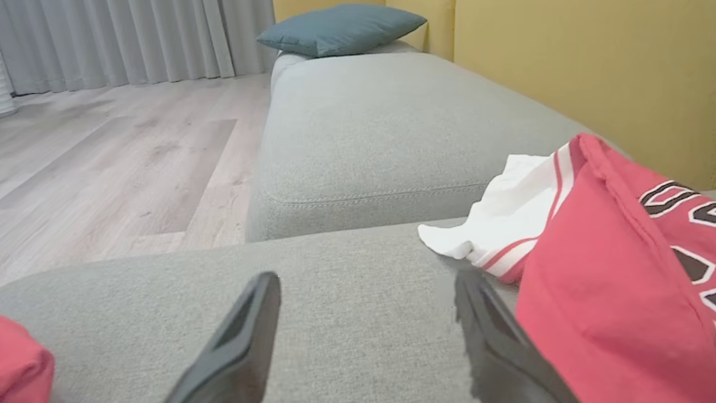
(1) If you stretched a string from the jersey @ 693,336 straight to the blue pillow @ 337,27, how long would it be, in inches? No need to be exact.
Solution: 63 inches
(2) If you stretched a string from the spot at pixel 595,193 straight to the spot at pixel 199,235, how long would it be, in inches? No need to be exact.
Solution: 43 inches
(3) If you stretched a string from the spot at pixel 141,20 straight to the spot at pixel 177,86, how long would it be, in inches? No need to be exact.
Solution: 21 inches
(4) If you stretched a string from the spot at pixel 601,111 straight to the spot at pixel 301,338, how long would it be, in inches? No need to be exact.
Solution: 28 inches
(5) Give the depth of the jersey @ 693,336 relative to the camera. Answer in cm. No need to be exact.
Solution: 17 centimeters
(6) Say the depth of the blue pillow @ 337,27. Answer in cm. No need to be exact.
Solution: 161 centimeters
